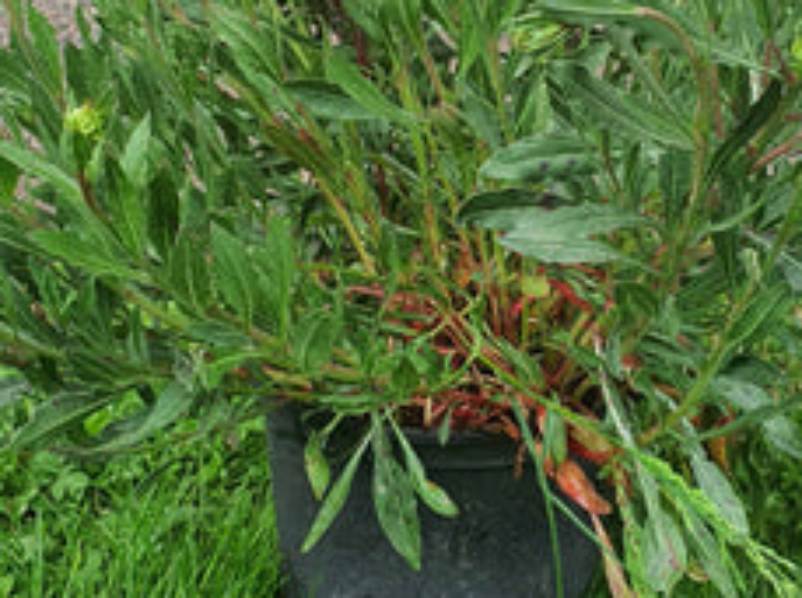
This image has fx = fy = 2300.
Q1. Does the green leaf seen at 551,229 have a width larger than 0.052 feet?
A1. Yes.

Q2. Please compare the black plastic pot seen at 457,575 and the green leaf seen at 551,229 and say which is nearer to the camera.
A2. The green leaf.

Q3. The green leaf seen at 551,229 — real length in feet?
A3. ~0.3 feet.

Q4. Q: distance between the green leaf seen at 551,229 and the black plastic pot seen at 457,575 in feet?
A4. ~1.1 feet.

